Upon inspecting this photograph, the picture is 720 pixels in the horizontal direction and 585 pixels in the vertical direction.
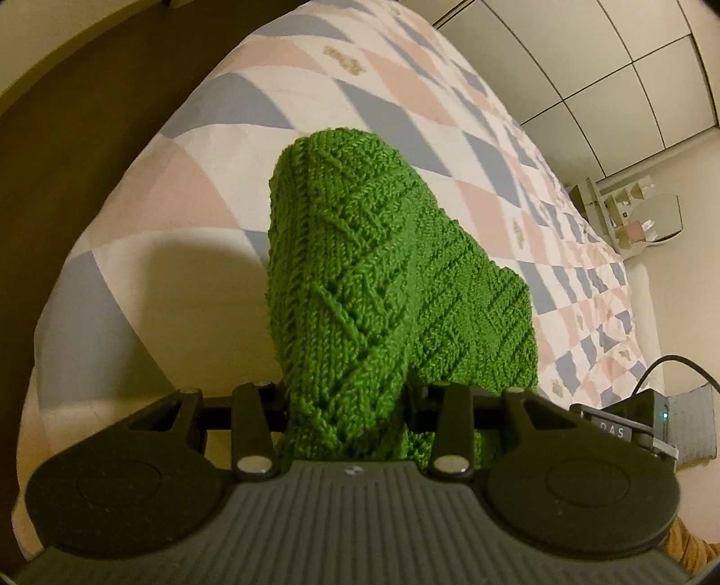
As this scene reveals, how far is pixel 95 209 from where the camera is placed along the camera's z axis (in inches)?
25.34

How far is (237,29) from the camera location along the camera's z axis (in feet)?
3.561

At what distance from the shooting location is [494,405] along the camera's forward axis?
0.090m

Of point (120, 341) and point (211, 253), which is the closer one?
point (120, 341)

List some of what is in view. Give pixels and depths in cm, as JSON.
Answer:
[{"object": "green knitted garment", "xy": [378, 279], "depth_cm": 10.4}]

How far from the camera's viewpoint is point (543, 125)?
5.964 ft

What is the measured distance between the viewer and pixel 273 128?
0.307 metres

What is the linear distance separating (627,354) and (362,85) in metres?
1.379

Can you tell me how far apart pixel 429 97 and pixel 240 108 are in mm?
374

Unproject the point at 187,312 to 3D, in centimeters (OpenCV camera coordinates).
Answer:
(-11.9, 1.5, 21.8)

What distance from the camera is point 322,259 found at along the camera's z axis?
10.4cm

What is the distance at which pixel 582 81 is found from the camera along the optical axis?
1437 mm

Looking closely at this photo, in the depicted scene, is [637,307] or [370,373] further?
[637,307]

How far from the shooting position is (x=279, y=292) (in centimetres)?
10.9

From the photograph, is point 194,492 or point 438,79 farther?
point 438,79

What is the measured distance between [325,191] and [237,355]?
0.161 m

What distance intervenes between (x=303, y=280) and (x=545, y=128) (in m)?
2.430

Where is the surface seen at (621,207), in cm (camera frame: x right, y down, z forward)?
(193.9, -60.7, 183.4)
